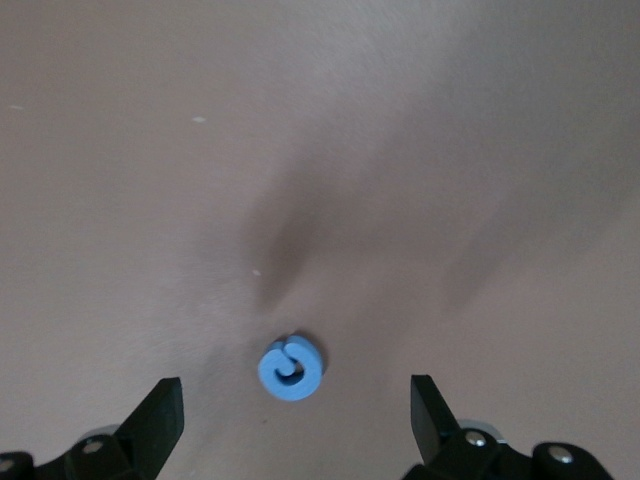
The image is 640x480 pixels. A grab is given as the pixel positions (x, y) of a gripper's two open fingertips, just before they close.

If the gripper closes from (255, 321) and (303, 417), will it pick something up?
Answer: Yes

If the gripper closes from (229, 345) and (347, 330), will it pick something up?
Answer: No

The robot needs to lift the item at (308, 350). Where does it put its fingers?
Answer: [[241, 353], [342, 378]]

